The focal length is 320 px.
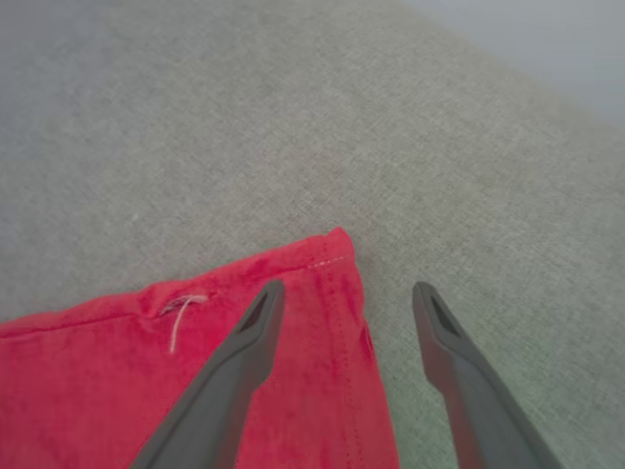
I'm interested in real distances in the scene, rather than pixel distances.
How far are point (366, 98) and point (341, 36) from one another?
0.164 ft

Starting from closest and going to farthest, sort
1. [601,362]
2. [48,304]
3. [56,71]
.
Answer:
[601,362] → [48,304] → [56,71]

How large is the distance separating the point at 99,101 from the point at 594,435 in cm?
28.3

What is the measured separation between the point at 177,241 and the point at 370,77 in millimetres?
131

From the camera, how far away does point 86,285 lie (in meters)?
0.154

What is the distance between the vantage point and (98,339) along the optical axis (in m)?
0.140

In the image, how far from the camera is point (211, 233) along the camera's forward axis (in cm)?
15.3

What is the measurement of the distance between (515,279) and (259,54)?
0.590 ft

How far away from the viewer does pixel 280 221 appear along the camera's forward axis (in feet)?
0.494

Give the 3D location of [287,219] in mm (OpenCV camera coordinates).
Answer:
(-11, -7, 150)

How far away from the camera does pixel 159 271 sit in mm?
150

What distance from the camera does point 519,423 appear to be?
0.180 feet

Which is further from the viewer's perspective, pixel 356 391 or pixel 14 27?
pixel 14 27

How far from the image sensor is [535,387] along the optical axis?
11.0cm

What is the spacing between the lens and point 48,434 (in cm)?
12.8

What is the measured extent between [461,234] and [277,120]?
10.8cm

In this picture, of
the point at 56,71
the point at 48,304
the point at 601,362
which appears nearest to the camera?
the point at 601,362

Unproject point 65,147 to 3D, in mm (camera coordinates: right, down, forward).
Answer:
(-132, -46, 186)

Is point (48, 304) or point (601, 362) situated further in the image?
point (48, 304)

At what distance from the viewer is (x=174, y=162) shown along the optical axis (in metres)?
0.171

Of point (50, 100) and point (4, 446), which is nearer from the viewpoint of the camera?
point (4, 446)

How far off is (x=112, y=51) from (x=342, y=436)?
0.804ft

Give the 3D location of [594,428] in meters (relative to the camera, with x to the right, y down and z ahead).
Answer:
(0.105, 0.072, 0.102)
